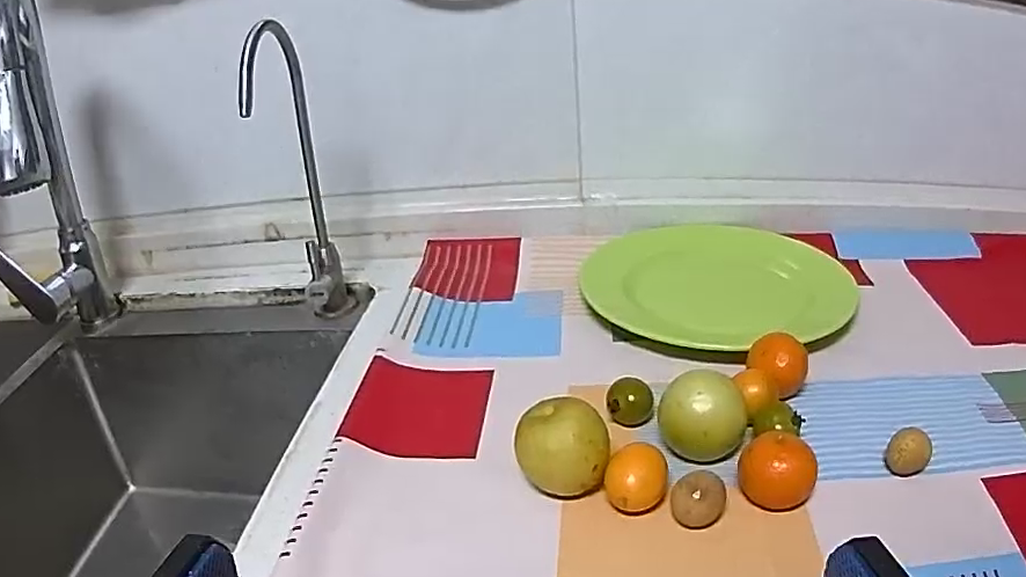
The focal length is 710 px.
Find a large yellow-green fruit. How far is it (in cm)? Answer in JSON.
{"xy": [563, 447], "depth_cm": 34.8}
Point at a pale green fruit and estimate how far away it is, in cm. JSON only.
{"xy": [702, 416], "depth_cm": 36.3}
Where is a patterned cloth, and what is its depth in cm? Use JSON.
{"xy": [424, 572], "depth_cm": 32.4}
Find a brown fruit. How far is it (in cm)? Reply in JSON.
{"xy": [698, 499], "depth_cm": 33.1}
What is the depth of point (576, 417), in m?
0.354
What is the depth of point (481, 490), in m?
0.376
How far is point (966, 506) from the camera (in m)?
0.326
